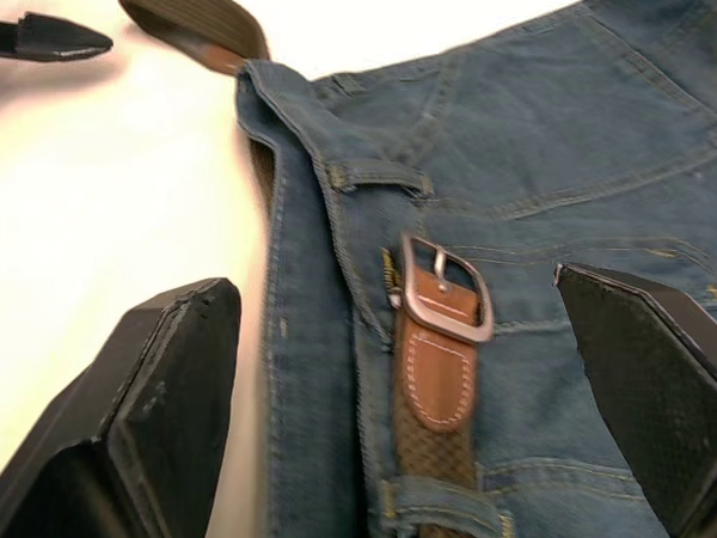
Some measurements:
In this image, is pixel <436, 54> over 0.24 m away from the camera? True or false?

true

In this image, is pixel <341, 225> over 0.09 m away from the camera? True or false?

true

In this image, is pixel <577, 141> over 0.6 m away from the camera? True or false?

false

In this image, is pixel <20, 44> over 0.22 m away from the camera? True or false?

true

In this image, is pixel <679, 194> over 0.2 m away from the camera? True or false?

true

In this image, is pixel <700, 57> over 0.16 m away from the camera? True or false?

true

